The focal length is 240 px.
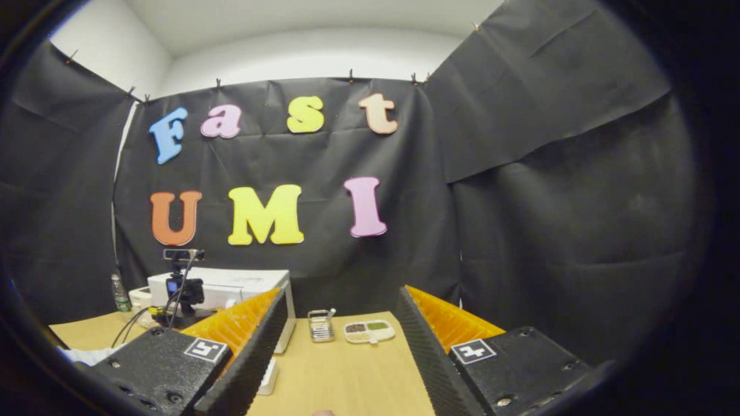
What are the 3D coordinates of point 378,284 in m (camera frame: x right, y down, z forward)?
(0.047, 0.398, 1.029)

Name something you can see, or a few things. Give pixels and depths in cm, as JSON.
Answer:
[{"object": "microwave", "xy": [231, 288], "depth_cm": 52.7}]

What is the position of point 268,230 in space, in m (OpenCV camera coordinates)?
(-0.458, 0.119, 0.997)

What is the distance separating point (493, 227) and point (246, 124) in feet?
4.283

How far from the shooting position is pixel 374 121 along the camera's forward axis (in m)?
1.152

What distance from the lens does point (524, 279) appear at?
0.672 metres

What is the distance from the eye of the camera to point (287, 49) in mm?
1293

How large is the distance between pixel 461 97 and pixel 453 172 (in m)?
0.407

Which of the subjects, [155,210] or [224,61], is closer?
[155,210]

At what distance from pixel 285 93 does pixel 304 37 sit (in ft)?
2.709

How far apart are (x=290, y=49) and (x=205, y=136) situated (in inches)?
39.64

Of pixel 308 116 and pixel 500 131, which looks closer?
pixel 500 131

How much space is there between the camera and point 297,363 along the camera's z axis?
49.4cm

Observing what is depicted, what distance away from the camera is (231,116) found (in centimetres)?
104.0

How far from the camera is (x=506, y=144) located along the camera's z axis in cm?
73.5

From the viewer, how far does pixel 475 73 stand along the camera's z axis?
0.800 meters

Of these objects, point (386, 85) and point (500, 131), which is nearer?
point (500, 131)

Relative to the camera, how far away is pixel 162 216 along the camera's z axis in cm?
82.9
